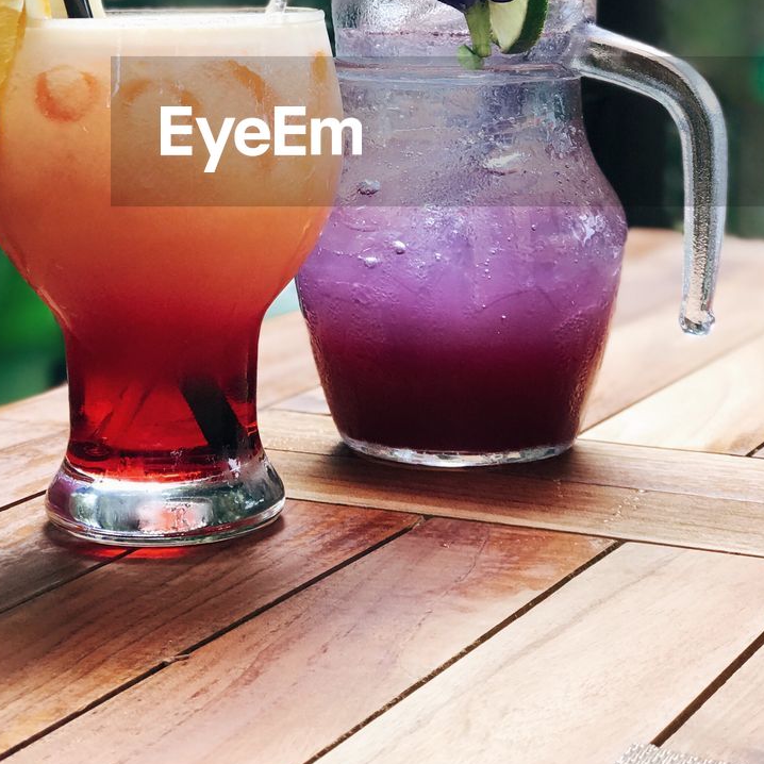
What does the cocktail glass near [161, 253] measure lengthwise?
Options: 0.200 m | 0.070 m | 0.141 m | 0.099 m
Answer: 0.141 m
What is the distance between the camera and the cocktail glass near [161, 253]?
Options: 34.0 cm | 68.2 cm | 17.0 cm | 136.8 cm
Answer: 68.2 cm
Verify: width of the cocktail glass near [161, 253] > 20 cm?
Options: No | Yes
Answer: No
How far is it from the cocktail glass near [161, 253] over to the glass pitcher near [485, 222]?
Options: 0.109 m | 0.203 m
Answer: 0.109 m
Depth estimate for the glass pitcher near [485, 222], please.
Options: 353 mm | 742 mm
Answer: 742 mm
